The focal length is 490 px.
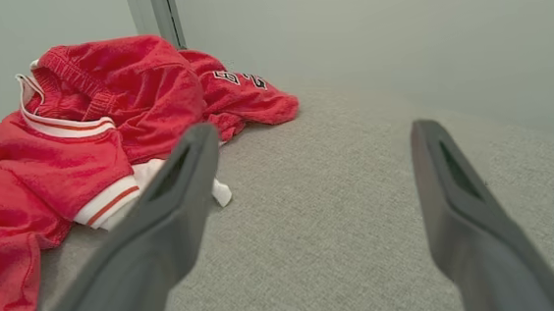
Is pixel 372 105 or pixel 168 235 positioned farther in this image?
pixel 372 105

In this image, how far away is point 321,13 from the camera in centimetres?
90.5

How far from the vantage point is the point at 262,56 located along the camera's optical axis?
3.559 ft

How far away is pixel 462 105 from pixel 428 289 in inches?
22.87

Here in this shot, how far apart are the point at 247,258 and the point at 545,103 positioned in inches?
22.60

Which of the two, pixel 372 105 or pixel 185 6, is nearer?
pixel 372 105

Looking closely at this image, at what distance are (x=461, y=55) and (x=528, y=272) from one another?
750 mm

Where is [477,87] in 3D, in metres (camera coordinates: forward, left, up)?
(0.762, -0.325, 0.108)

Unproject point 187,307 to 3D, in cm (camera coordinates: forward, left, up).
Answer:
(30.7, 5.3, -9.1)

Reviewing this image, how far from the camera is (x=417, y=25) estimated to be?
2.561ft

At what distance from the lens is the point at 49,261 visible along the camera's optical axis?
377mm

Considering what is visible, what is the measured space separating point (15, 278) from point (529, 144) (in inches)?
15.71

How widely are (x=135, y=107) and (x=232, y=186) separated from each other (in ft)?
0.388

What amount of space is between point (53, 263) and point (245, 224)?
0.481ft

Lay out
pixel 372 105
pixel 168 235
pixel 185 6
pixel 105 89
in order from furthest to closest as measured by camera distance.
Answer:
pixel 185 6 > pixel 372 105 > pixel 105 89 > pixel 168 235

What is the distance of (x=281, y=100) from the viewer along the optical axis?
0.492 m

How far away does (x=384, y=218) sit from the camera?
335 millimetres

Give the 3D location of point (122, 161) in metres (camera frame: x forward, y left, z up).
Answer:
(0.367, 0.114, -0.004)

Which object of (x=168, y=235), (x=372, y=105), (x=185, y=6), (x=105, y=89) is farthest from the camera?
(x=185, y=6)

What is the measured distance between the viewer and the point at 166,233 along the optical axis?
8.5cm

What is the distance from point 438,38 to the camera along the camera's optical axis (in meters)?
0.766

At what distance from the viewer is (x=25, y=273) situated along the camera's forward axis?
0.330 metres
